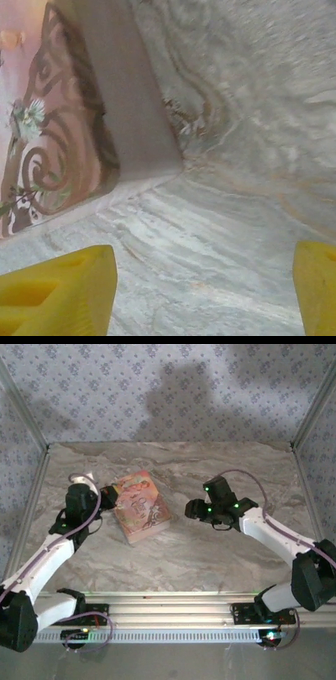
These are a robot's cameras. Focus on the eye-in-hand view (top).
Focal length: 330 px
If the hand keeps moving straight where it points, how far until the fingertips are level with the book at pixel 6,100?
Still 0.123 m.
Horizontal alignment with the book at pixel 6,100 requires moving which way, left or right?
The answer is left.
